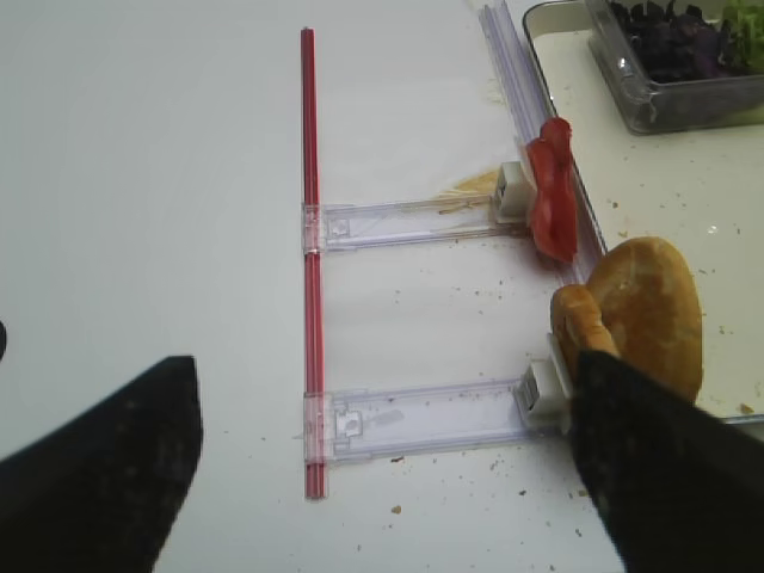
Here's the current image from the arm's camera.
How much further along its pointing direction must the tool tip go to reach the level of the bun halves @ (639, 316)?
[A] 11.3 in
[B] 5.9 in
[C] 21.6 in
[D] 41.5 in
B
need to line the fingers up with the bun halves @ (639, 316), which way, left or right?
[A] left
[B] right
B
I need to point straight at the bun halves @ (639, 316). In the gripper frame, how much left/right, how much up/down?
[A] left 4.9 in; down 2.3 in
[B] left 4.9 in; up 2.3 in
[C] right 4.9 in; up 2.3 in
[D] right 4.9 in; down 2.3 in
D
